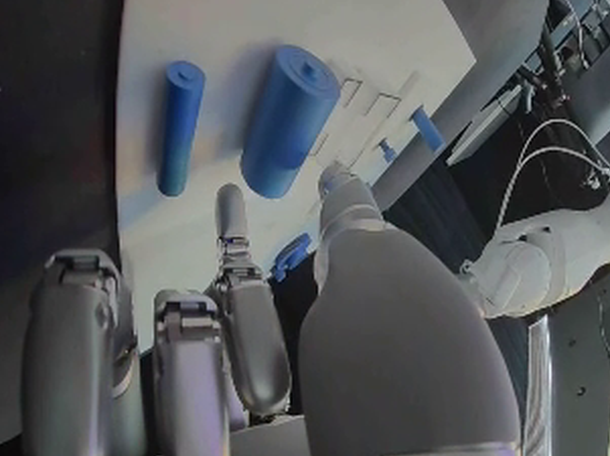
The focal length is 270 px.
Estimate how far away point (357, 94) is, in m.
0.154
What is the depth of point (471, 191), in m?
2.306
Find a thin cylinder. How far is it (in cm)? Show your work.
Location: (177, 124)
Edge pixels: (177, 196), (185, 60)
Size in the image = √((185 - 177)² + (196 - 60)²) = 136 px
True size ≈ 4.9 cm
Depth = focal length · true size / size in the image = 270 · 4.9 / 136 = 9.7 cm
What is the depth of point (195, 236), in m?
0.194
